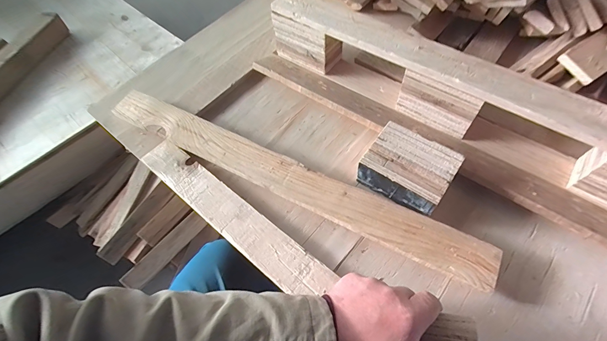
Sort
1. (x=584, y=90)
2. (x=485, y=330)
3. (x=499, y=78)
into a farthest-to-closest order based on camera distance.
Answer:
(x=584, y=90), (x=499, y=78), (x=485, y=330)

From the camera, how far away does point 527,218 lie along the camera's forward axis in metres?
0.444

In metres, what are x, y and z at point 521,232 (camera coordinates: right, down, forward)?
(0.306, 0.087, 0.436)

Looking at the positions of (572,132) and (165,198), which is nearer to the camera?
(572,132)

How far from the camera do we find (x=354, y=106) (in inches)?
21.68

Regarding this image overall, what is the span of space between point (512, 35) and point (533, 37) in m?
0.039

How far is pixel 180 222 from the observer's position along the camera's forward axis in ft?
3.308

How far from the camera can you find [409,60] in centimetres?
46.6

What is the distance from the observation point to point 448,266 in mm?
387

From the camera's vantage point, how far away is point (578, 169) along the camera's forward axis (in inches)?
17.77

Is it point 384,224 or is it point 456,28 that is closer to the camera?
point 384,224

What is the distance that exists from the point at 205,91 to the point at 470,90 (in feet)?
1.525

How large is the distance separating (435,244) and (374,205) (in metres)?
0.092

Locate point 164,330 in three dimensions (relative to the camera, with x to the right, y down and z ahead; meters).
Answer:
(-0.114, 0.131, 0.255)

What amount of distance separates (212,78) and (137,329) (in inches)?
19.79

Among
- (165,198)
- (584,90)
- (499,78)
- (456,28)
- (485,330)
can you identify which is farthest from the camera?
(165,198)

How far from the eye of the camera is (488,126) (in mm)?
512

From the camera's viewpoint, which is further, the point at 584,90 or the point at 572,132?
the point at 584,90

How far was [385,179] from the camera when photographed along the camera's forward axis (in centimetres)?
43.7

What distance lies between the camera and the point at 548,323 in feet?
1.227

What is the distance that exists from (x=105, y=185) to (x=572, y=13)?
4.732 feet

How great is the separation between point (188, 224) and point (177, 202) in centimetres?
8.3

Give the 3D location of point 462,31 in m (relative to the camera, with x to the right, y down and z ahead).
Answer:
(0.340, -0.296, 0.661)
